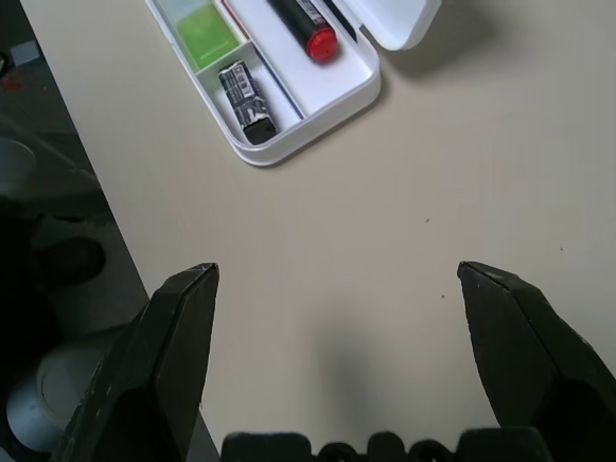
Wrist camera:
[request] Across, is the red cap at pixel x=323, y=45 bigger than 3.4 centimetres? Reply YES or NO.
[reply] NO
